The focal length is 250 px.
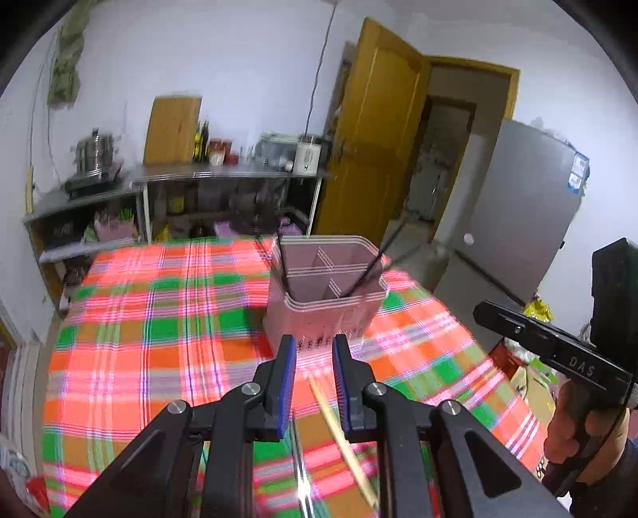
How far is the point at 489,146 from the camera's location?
198.5 centimetres

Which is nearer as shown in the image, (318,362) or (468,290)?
(318,362)

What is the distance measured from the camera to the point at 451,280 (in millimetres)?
1175

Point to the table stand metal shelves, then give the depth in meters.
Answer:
(223, 175), 1.087 meters

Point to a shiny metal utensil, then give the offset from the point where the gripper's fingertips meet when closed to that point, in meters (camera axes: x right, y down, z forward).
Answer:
(300, 470), offset (-0.017, 0.174, 0.075)

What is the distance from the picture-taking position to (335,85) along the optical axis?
4.794 ft

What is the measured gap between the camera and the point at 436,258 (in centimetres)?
264.8

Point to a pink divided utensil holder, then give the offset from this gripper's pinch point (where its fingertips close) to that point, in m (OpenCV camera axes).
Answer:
(327, 310), offset (0.012, 0.003, 0.156)

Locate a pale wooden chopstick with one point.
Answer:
[343,434]

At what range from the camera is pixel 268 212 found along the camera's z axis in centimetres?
159.9

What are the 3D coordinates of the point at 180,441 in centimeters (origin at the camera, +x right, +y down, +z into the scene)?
(-3.8, 4.6, 4.9)

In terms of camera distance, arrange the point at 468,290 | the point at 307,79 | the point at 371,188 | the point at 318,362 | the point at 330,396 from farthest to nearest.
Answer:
the point at 371,188 > the point at 307,79 > the point at 468,290 > the point at 318,362 > the point at 330,396

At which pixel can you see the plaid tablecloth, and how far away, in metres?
[159, 318], 0.320 metres

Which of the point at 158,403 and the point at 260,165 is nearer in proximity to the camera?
the point at 158,403

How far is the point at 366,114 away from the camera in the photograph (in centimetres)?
139.4

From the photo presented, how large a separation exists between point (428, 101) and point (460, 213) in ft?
5.716

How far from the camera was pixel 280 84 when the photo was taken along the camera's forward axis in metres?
1.286

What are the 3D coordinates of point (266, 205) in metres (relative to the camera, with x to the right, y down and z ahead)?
(-0.356, -0.516, 1.648)

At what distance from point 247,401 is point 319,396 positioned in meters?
0.247

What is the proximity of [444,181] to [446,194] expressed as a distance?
111.0 cm

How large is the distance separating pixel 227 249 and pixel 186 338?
281mm

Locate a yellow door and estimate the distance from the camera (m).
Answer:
(371, 131), 1.497 m

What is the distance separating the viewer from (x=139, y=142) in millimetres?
1034
